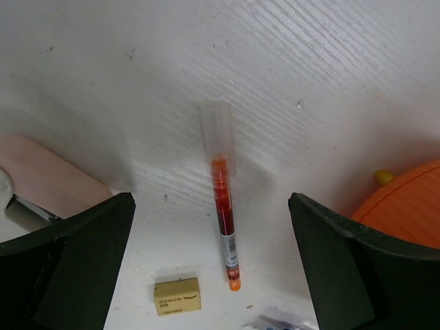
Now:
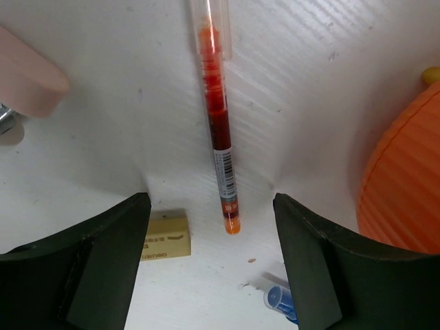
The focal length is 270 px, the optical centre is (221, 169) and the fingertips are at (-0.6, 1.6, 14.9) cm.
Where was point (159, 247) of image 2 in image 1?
[176, 305]
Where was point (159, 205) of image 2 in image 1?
[176, 271]
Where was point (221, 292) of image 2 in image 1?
out of view
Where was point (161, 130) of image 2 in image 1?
[180, 221]
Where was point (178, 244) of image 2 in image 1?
[191, 301]
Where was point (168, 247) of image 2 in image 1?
[183, 304]
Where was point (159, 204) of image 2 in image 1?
[176, 270]
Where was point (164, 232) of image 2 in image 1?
[181, 293]
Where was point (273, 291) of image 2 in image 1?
out of view
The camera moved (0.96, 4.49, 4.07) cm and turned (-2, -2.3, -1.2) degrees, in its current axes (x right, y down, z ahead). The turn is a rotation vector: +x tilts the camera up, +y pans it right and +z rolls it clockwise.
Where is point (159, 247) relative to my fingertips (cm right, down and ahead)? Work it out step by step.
Same point in image 1: (176, 305)
Lens distortion: small
Corrected for the turn = (176, 305) rotated by (2, 2.3, 1.2) degrees = (185, 292)
Parallax in y = 292 - 247 = 45 px
Pixels from centre = 292 - 169 = 123 px
Depth = (focal length * move down - pixels from centre * move ahead) / parallax = (270 * 4.49 - 123 * 4.07) / 45 = (1212.3 - 500.61) / 45 = 711.69 / 45 = 15.8 cm
Right of the camera = (x - centre x) * depth / focal length = (159 - 221) * 15.8 / 270 = -3.6 cm
Down from the camera = (y - centre y) * depth / focal length = (247 - 169) * 15.8 / 270 = 4.6 cm
From the fingertips = (right, down, depth) - fingertips = (-3.6, 4.6, 15.8) - (-0.6, 1.6, 14.9) = (-3.0, 3.0, 0.9) cm
Would the fingertips close on that exact spot? no
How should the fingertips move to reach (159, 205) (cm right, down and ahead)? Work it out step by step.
Same point in image 1: (176, 271)
Lens distortion: small
Corrected for the turn = (176, 271) rotated by (2, 2.3, 1.2) degrees = (186, 259)
Parallax in y = 259 - 205 = 54 px
Pixels from centre = 259 - 169 = 90 px
Depth = (focal length * move down - pixels from centre * move ahead) / parallax = (270 * 4.49 - 90 * 4.07) / 54 = (1212.3 - 366.3) / 54 = 846 / 54 = 15.7 cm
Right of the camera = (x - centre x) * depth / focal length = (159 - 221) * 15.7 / 270 = -3.6 cm
Down from the camera = (y - centre y) * depth / focal length = (205 - 169) * 15.7 / 270 = 2.1 cm
From the fingertips = (right, down, depth) - fingertips = (-3.6, 2.1, 15.7) - (-0.6, 1.6, 14.9) = (-3.0, 0.5, 0.8) cm
Would the fingertips close on that exact spot? maybe
